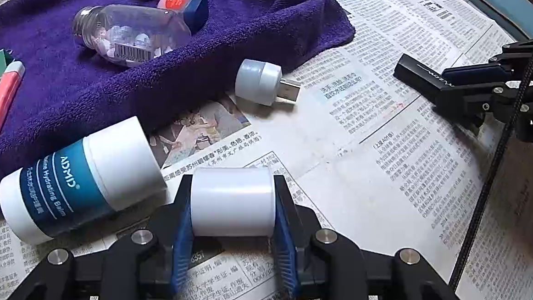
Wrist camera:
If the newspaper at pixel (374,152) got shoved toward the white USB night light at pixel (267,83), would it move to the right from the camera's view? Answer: no
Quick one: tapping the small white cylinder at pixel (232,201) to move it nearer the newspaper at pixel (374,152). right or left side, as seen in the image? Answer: left
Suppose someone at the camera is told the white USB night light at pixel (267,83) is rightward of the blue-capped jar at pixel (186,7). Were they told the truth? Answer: yes
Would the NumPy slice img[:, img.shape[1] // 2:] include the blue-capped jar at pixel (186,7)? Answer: no
